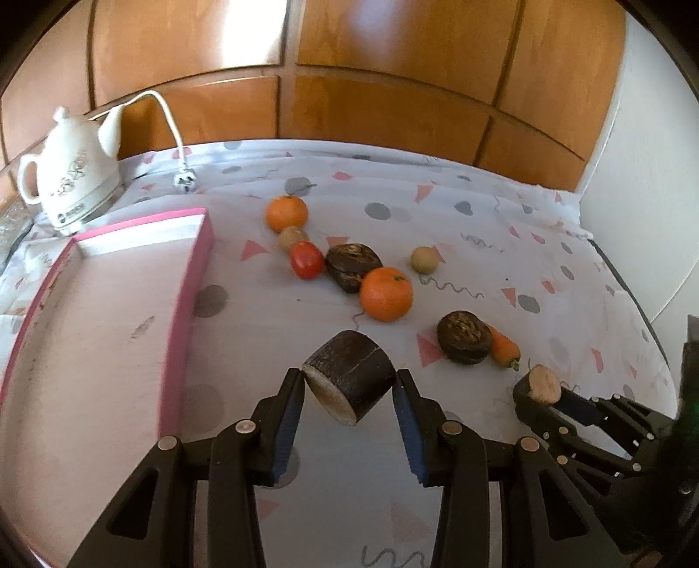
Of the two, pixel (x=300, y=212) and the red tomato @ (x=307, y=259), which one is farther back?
Pixel (x=300, y=212).

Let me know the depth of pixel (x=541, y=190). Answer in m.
0.44 metres.

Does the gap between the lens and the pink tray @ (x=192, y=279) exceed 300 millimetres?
No.

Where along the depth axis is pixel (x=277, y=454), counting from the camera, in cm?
7 centimetres.

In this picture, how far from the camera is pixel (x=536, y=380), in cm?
15 centimetres.

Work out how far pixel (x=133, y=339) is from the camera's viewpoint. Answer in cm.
15 centimetres.

